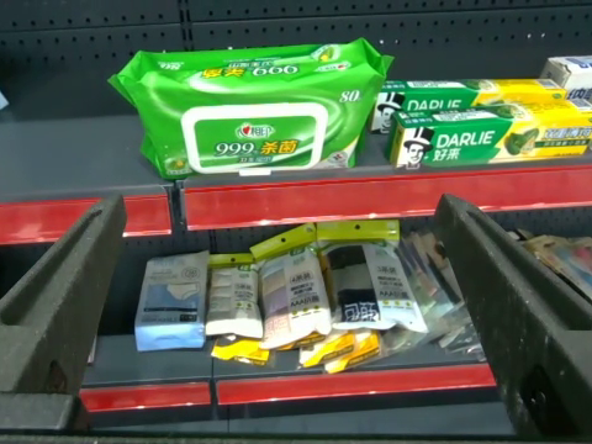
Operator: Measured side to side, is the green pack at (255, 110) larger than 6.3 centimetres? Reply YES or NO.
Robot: YES
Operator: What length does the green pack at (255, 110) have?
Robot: Roughly 18.6 centimetres at its longest.
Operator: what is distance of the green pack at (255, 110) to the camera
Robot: About 31.2 centimetres.
